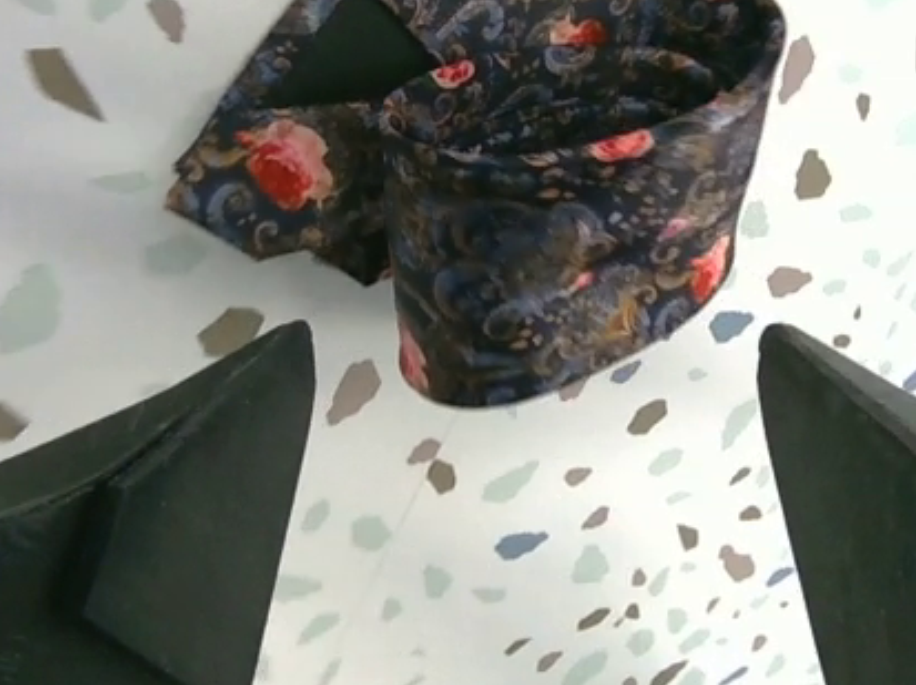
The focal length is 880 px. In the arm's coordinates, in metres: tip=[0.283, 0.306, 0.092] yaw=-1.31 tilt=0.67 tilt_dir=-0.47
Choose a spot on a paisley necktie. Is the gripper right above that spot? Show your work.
Paisley necktie: pixel (517, 138)
Where the gripper would land: (469, 284)
Gap right in the picture ≈ 0.031 m
Gap up in the picture ≈ 0.016 m
Picture right, in the arm's axes = (cos(yaw), sin(yaw)) = (cos(-1.31), sin(-1.31)) = (0.258, -0.966)
Picture up, in the arm's axes = (-sin(yaw), cos(yaw)) = (0.966, 0.258)
Move = gap right × picture right + gap up × picture up = 0.031 × (0.258, -0.966) + 0.016 × (0.966, 0.258) = (0.023, -0.026) m
New position = tip + move = (0.283, 0.306) + (0.023, -0.026) = (0.306, 0.280) m
Distance to move = √(0.023² + (-0.026)²) = 0.035 m
Lined up (within 0.02 m)? 0.035 ≥ 0.02, so no
